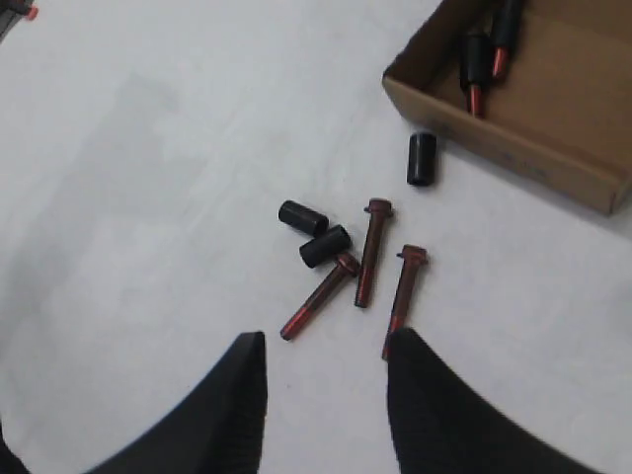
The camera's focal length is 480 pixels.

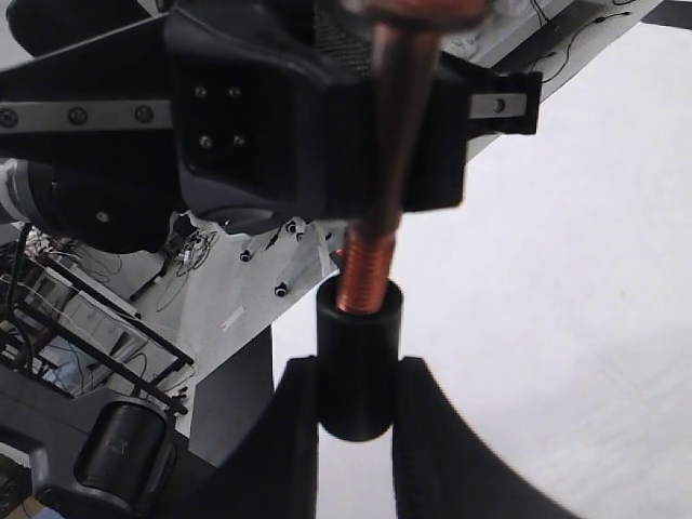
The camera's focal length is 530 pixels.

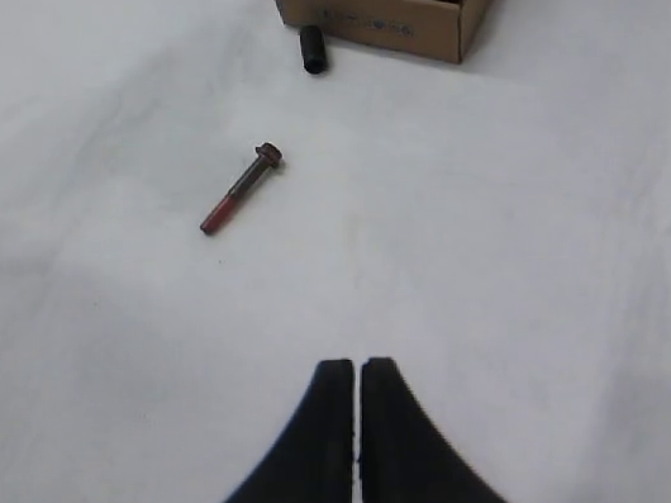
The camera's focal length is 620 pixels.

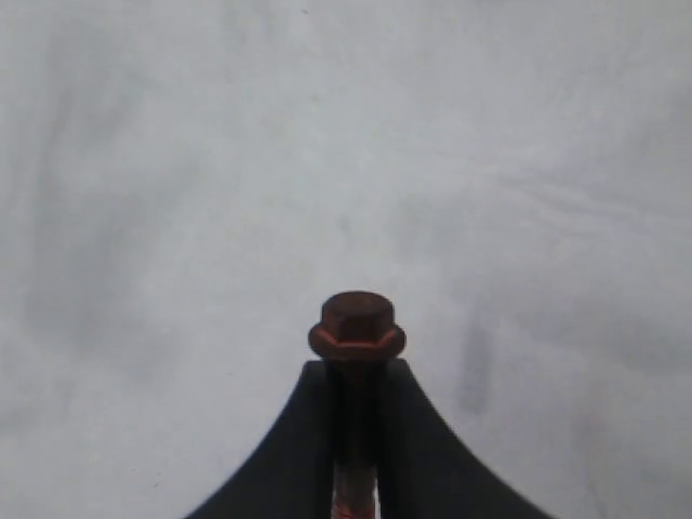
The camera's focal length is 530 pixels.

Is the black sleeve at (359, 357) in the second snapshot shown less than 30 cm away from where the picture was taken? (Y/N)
Y

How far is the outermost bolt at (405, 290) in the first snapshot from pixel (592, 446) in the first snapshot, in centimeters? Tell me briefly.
Roughly 12.6 cm in a straight line.

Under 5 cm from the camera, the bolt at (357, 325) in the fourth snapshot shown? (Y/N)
N

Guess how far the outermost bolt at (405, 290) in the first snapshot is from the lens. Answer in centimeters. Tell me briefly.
The camera is 30.5 cm from the outermost bolt at (405, 290) in the first snapshot.

